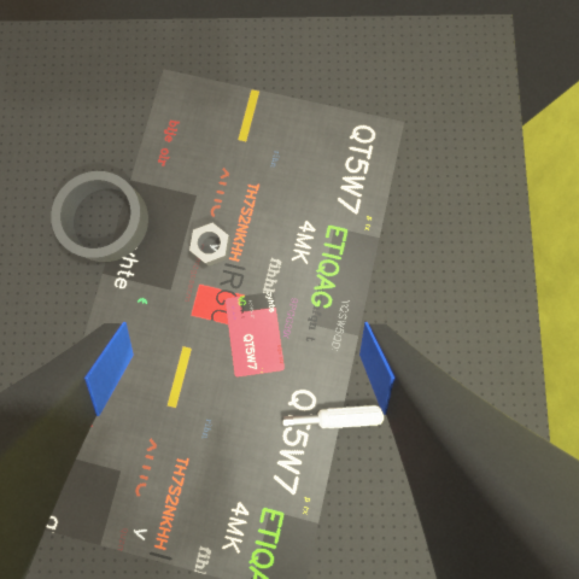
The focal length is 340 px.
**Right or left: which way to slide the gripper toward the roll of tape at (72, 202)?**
Relative to the gripper, the roll of tape is on the left.

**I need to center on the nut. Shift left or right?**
Horizontally, the nut is offset from the gripper to the left.

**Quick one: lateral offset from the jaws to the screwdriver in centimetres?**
The arm's lateral step to align the jaws with the screwdriver is 7.9 centimetres right.

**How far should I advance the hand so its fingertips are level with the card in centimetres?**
The forward offset of the card from the gripper's fingertips along the gripper's pointing direction is 22.3 centimetres.

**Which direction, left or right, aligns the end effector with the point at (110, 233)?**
The point at (110, 233) lies to the gripper's left.

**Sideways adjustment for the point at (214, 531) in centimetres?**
In the left-right direction, the point at (214, 531) is displaced from the claw by 5.0 centimetres left.

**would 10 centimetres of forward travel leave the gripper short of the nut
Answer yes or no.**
yes

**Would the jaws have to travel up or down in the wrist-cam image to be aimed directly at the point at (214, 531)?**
For the jaws to point directly at the point at (214, 531), the camera frame direction is down.

